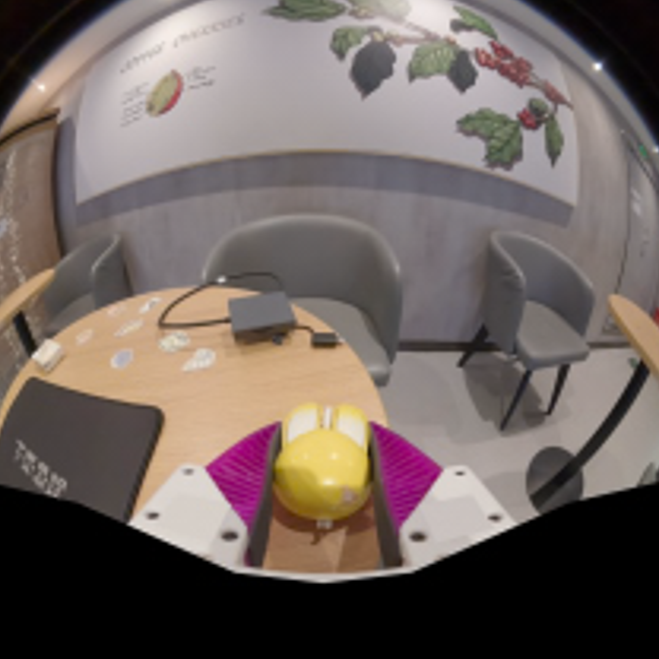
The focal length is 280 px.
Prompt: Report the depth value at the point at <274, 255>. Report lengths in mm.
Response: 1019 mm

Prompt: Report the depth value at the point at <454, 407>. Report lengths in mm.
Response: 1261 mm

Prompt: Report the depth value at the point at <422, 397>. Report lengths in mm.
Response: 1327 mm

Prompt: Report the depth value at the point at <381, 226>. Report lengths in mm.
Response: 1223 mm

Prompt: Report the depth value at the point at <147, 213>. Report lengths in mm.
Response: 1165 mm

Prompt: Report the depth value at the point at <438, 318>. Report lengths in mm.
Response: 1525 mm

